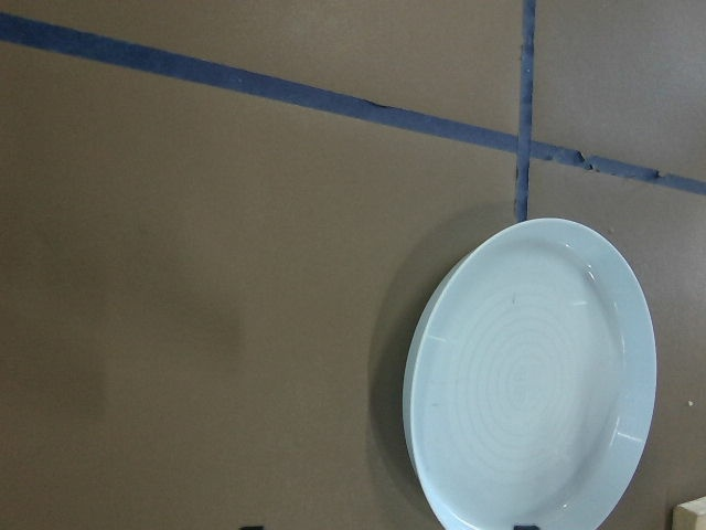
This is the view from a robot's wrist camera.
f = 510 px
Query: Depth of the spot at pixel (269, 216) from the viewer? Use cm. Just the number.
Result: 22
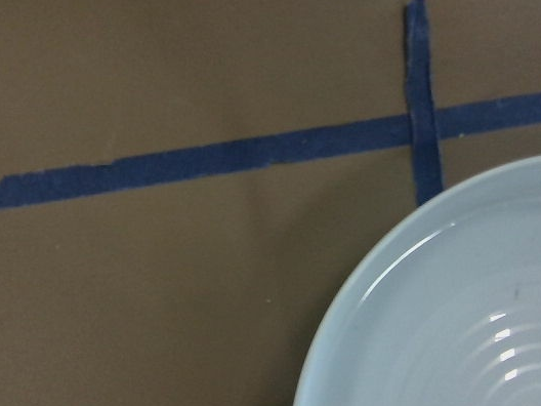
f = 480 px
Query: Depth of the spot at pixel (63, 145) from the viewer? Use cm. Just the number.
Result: 14
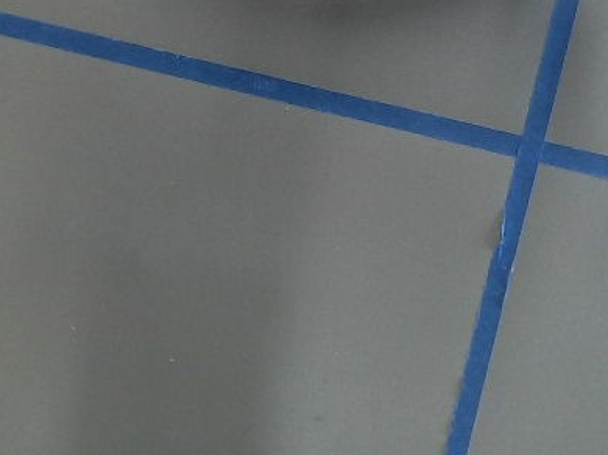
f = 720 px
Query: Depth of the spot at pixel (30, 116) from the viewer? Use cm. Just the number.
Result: 32
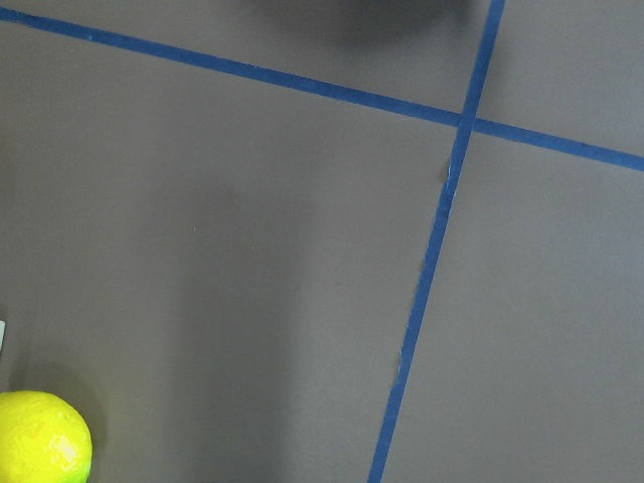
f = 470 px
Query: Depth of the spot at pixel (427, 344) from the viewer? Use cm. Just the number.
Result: 35
